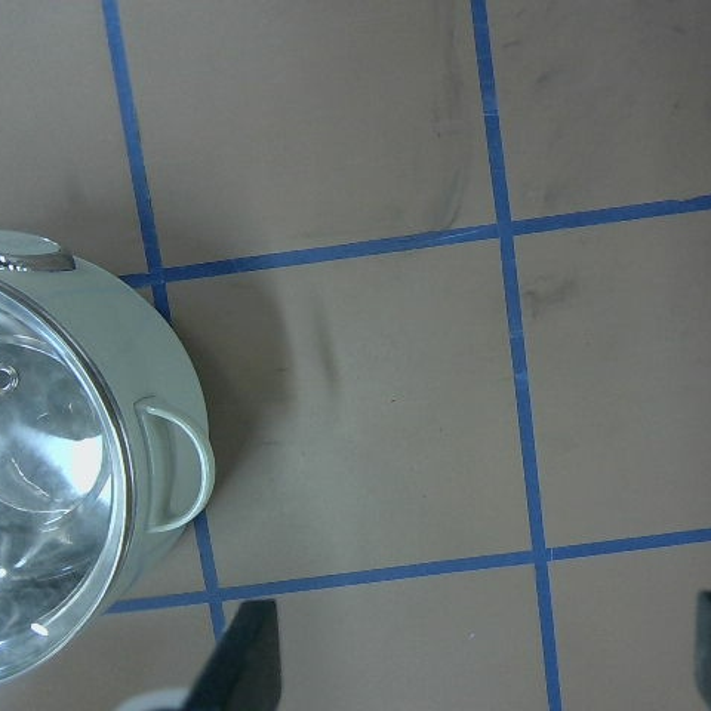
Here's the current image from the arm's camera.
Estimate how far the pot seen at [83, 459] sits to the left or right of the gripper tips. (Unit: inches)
Best guess: 9.4 inches to the left.
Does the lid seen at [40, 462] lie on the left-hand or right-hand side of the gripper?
The answer is left.
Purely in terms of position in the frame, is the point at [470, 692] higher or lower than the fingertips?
In the frame, the point at [470, 692] appears lower than the fingertips.
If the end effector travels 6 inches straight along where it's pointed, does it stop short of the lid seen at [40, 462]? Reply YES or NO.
YES
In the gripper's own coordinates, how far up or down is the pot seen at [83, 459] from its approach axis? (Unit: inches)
The up/down offset of the pot seen at [83, 459] from the tool axis, in the tool frame, is 1.4 inches down.
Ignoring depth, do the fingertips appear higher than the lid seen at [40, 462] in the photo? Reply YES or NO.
NO.
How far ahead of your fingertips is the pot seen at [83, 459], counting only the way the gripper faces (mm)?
It's 281 millimetres.
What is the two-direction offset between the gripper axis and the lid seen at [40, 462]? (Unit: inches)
It's 10.4 inches to the left and 1.4 inches down.
